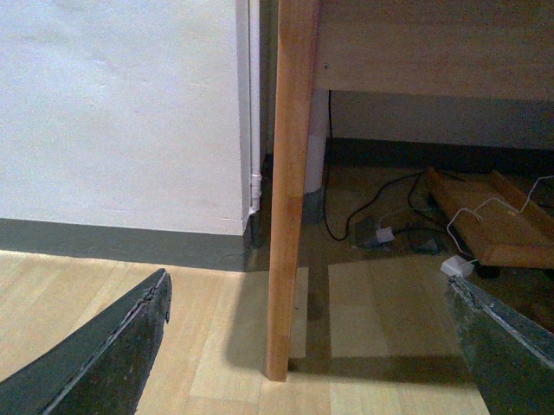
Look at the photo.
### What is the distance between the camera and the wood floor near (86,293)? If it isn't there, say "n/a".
79.7 cm.

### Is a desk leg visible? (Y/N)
Y.

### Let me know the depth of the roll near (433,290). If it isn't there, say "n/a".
n/a

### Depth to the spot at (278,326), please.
52.1 cm.

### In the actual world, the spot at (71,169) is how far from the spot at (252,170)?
39.2 cm.

